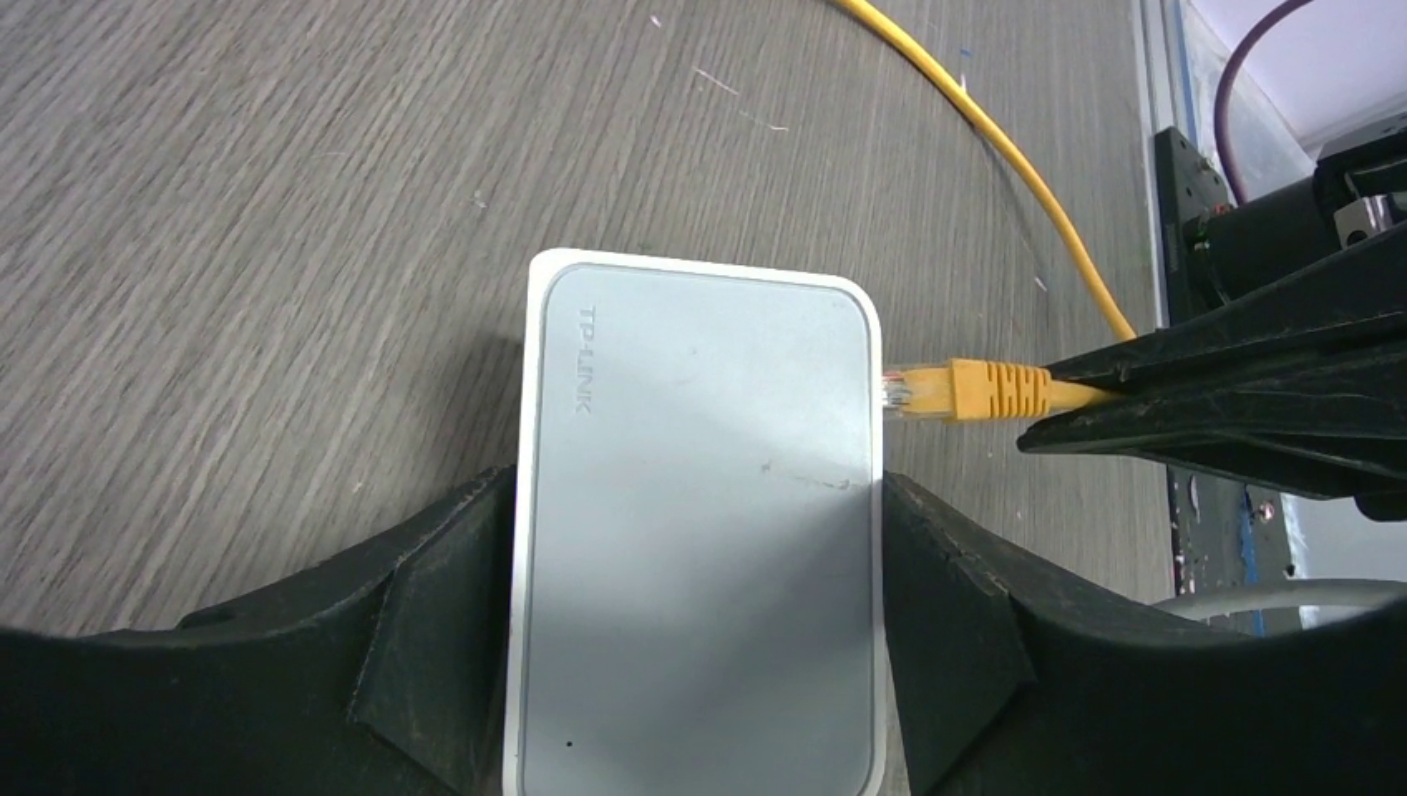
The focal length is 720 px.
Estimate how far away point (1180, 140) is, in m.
0.435
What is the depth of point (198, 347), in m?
0.128
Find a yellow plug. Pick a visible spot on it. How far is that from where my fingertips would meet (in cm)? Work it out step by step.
Where the fingertips would meet: at (691, 488), depth: about 14.9 cm
Yellow plug: at (969, 388), depth: about 14.7 cm
Forward = object depth - fingertip depth = 14.7 - 14.9 = -0.2 cm
Right of the fingertips: about 5.7 cm
Down from the fingertips: about -2.1 cm
Total distance = sqrt(forward^2 + right^2 + down^2) = sqrt((-0.2)^2 + 5.7^2 + (-2.1)^2) = 6.1 cm
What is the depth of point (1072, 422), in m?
0.159
